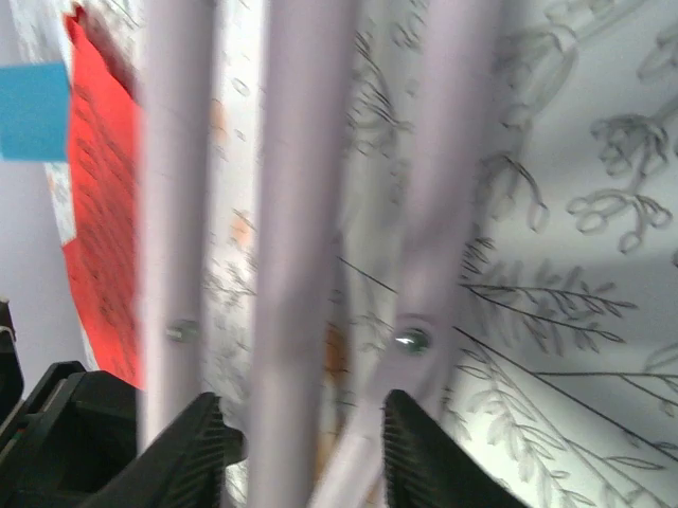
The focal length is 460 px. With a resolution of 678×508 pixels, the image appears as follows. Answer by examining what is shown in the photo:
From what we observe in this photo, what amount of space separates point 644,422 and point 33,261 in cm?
78.3

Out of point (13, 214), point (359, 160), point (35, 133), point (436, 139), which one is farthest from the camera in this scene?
point (13, 214)

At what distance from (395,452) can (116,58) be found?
0.296 m

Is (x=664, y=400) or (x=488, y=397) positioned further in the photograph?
(x=488, y=397)

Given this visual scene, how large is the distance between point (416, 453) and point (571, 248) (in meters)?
0.048

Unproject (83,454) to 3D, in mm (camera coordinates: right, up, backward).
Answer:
(-116, -91, -195)

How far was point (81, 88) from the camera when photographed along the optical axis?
1.052 ft

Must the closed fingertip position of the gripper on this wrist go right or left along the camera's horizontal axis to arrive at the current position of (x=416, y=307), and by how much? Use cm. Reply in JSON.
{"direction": "right", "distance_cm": 2.4}

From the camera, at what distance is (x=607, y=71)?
3.07 inches

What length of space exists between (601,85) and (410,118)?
4.1 centimetres

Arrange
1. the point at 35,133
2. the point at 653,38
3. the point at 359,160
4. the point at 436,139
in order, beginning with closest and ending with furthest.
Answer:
1. the point at 653,38
2. the point at 436,139
3. the point at 359,160
4. the point at 35,133

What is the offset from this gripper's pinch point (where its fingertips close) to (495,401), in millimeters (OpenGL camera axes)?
(42, 1, -12)

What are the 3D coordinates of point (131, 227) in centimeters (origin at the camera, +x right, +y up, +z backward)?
(-14.5, 1.9, -30.7)

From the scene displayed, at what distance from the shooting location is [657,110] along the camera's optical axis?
7.4 cm

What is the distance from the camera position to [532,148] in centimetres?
9.0

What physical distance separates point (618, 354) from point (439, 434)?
0.037 meters

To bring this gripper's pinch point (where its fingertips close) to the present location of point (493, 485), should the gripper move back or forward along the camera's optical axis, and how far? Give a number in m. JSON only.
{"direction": "back", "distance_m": 0.035}

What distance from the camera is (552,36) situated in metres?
0.083

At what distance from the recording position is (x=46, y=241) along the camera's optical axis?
2.211 feet

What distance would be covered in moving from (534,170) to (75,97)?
363mm

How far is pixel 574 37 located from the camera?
3.18 inches

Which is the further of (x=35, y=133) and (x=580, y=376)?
(x=35, y=133)

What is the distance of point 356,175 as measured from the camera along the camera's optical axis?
128mm

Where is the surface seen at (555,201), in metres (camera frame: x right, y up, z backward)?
(0.040, 0.010, -0.088)

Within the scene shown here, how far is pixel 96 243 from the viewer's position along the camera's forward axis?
398mm

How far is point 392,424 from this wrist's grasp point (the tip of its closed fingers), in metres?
0.019
